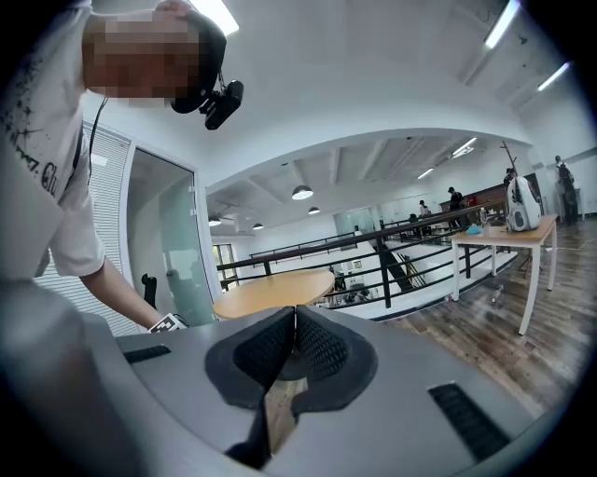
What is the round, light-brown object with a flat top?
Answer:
It is a round table.
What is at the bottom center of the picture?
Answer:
Black gripper jaws
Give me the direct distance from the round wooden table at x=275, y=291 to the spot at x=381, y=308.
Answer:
approx. 4.3 ft
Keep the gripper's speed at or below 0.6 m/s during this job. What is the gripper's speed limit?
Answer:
The gripper's speed limit is 0.6 m/s.
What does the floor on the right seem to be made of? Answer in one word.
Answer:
Wood
